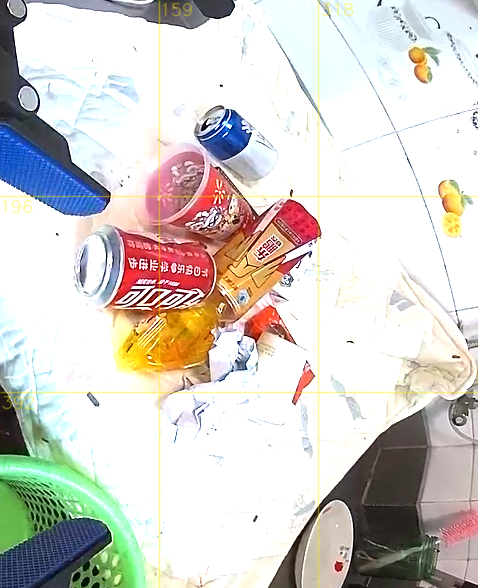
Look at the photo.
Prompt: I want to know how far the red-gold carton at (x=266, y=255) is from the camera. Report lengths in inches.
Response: 14.5 in

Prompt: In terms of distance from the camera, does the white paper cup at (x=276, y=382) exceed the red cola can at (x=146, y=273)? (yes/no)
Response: yes

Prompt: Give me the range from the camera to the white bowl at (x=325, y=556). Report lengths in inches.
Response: 19.1 in

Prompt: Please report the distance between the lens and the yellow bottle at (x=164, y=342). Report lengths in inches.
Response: 12.4 in

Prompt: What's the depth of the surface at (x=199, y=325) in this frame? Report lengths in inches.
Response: 13.4 in

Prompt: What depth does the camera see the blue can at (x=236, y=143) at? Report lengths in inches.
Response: 18.2 in

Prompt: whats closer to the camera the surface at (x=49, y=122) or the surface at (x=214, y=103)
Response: the surface at (x=49, y=122)

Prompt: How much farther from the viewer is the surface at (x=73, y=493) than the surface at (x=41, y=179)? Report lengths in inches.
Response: 7.3 in

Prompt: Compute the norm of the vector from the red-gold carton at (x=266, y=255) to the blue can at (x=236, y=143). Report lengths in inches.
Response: 7.4 in

